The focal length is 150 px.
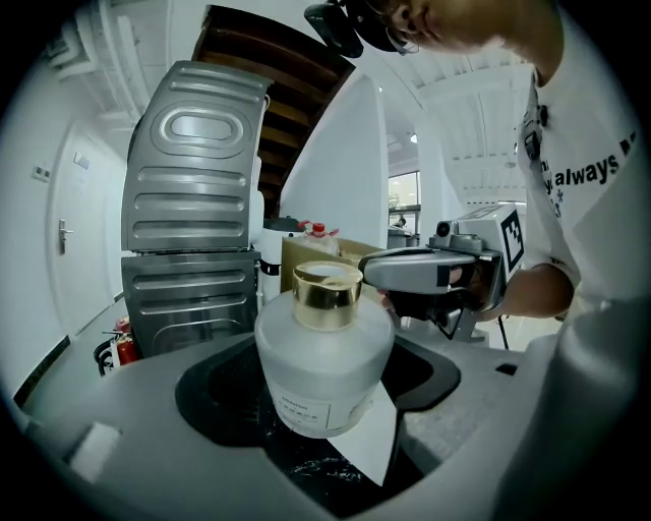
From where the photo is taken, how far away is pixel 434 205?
1.348 metres

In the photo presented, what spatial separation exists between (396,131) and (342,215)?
16.141 ft

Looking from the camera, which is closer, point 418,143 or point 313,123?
point 313,123

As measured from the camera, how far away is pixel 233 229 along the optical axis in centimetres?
50.7

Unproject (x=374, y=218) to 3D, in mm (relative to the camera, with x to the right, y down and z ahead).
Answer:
(335, -289, 1017)

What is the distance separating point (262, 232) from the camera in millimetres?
1215

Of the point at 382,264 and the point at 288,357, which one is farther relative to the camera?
the point at 382,264

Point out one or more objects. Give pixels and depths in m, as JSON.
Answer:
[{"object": "frosted white bottle", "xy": [323, 356], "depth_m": 0.046}, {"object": "grey ribbed metal panel", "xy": [194, 258], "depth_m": 0.433}]

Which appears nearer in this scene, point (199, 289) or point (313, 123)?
point (199, 289)

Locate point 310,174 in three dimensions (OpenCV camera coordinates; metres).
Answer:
(-0.174, -0.957, 1.586)

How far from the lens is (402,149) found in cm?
455.6

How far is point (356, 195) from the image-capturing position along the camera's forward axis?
1124 mm

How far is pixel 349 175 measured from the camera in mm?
1158

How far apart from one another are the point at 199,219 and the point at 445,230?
0.642 m

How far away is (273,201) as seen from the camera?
203.4 cm

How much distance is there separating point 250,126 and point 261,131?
3.437 ft

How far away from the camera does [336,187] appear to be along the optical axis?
1.292 m

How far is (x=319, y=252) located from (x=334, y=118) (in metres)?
1.536
